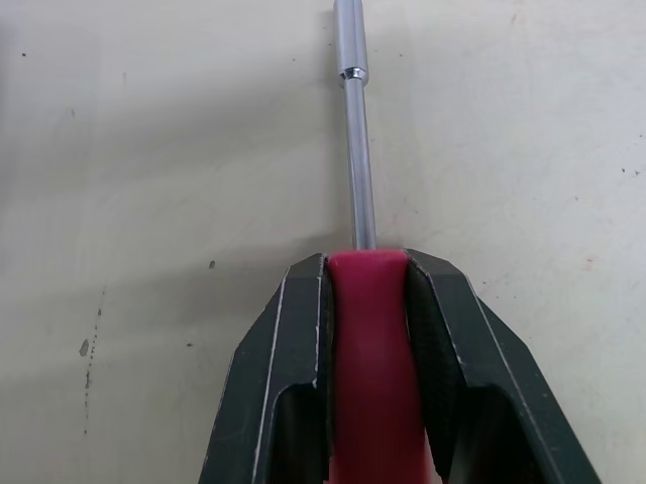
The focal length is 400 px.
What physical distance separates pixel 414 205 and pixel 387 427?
0.184 feet

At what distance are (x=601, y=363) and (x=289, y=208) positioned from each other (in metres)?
0.084

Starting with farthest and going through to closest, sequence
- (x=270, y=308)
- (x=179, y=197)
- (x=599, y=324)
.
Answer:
(x=179, y=197), (x=599, y=324), (x=270, y=308)

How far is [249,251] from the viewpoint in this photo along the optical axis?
10.6cm

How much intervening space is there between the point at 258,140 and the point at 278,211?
0.93 inches

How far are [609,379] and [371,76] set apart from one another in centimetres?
10.1

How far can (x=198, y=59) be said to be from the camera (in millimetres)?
129

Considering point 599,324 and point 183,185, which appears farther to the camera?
point 183,185

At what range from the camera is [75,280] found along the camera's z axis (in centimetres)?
10.8

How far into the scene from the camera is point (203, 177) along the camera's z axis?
115 mm

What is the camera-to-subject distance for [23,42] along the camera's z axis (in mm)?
137

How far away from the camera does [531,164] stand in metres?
0.108

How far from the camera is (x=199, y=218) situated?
0.111 m

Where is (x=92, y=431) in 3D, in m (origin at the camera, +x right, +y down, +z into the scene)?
(-0.056, 0.047, 0.095)

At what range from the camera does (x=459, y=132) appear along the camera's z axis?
0.112 metres

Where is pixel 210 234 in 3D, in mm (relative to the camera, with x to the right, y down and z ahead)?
(-31, -1, 109)

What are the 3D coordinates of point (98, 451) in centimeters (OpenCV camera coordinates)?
(-5.3, 5.1, 9.3)

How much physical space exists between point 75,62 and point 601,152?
16.6cm

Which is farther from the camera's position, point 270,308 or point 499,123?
point 499,123

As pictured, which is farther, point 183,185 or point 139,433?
point 183,185

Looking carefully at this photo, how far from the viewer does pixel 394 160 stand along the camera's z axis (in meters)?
0.110

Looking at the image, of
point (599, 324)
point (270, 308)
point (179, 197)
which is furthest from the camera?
point (179, 197)

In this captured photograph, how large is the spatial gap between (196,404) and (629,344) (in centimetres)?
10.3
